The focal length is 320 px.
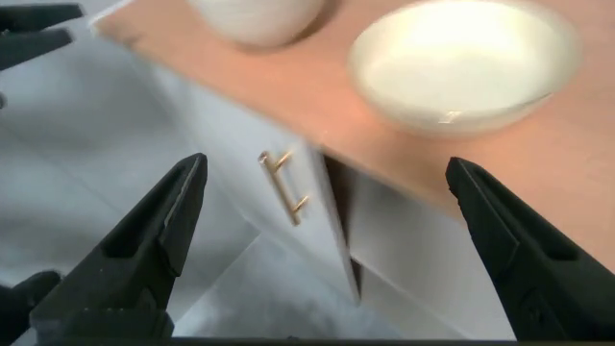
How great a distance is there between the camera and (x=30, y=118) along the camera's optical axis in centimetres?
52.0

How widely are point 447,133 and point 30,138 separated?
659 mm

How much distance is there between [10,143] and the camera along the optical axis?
0.517 metres

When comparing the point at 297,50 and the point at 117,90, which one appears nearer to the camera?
the point at 297,50

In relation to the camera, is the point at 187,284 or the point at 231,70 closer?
the point at 231,70

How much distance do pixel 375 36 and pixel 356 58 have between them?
0.033 m

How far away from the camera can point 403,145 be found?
0.735ft

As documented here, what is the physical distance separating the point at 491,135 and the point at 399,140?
0.196 ft

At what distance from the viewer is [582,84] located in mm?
214

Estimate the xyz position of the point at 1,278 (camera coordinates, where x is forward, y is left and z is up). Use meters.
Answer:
(0.580, 0.571, -0.199)

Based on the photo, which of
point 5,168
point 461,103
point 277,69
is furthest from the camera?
point 5,168

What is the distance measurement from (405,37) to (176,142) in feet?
1.983

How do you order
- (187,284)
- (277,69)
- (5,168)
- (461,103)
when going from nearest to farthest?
(461,103) → (277,69) → (5,168) → (187,284)

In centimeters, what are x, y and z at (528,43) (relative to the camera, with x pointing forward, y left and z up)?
(23.1, -16.7, 9.6)

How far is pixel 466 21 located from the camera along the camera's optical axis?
26.2 centimetres

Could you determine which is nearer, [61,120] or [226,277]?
[61,120]

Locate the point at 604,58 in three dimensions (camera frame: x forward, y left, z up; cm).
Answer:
(22.1, -21.5, 8.2)

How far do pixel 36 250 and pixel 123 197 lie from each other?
0.179m

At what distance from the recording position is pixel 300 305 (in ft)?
3.001

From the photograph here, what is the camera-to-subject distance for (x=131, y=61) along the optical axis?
0.585 m

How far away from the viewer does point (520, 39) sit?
236 mm

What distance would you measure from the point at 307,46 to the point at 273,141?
0.385 ft

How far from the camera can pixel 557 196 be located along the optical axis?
0.176 metres
